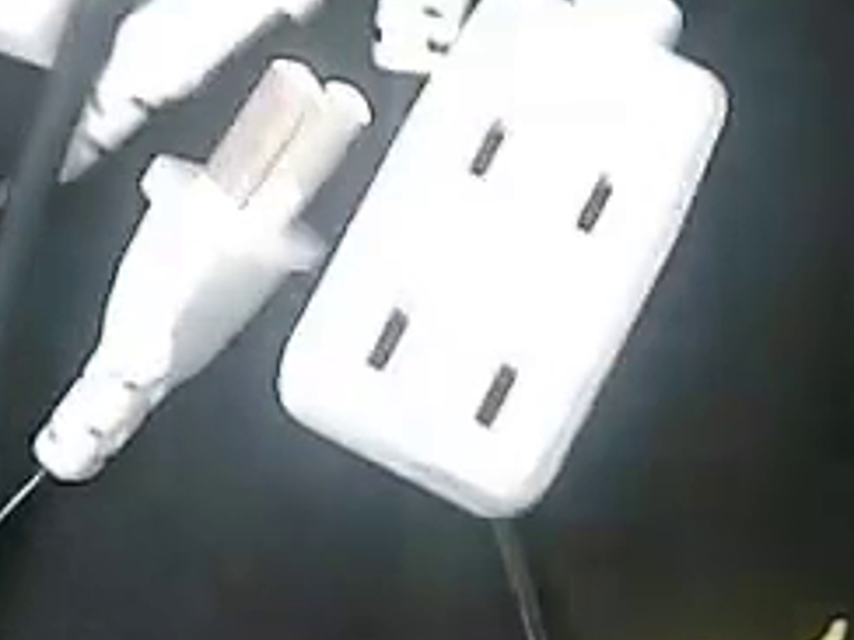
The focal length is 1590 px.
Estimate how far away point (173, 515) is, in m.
0.184
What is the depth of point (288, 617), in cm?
18.0
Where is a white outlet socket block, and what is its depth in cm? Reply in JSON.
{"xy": [467, 323], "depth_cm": 15.2}
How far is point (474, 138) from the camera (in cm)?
15.3
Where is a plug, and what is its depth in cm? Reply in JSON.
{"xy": [215, 246], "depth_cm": 16.3}
